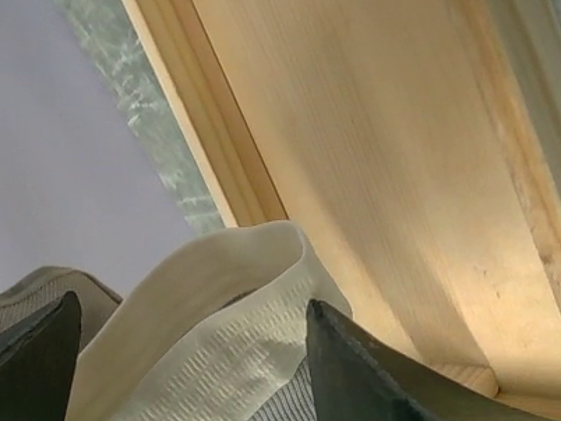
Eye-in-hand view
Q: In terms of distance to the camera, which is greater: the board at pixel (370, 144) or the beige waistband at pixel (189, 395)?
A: the board
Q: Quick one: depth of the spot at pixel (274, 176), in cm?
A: 42.3 cm
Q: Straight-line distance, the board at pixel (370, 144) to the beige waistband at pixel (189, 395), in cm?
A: 23.0 cm
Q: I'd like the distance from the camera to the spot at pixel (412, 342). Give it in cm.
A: 39.6 cm
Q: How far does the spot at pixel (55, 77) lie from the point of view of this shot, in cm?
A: 54.9 cm
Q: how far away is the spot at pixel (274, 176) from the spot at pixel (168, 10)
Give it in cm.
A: 14.3 cm
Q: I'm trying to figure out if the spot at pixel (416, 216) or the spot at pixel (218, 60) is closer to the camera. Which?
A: the spot at pixel (416, 216)
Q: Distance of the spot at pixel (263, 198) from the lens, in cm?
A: 42.1 cm
